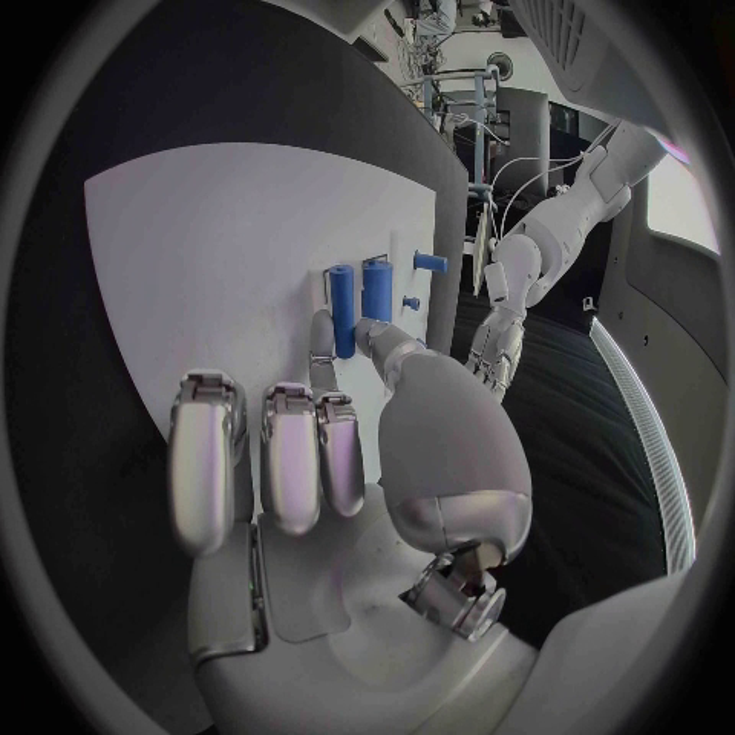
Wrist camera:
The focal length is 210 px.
Query: What depth would a depth sensor at the camera report for the point at [421, 316] in metres?
Result: ~0.337 m
Query: What's the camera depth reading for the point at [329, 236] in metres?
Result: ~0.136 m
Query: What is the distance between the camera and the point at [235, 303] in metres?
Result: ~0.095 m
Query: Tell me the distance from the viewpoint to the point at [250, 348]. In metres, please.
Result: ~0.109 m
Query: What's the camera's distance to the point at [290, 238] in metres?
Result: ~0.112 m
Query: how far away is the point at [279, 284] from the camera in this shot
In metres, please.
Result: ~0.114 m
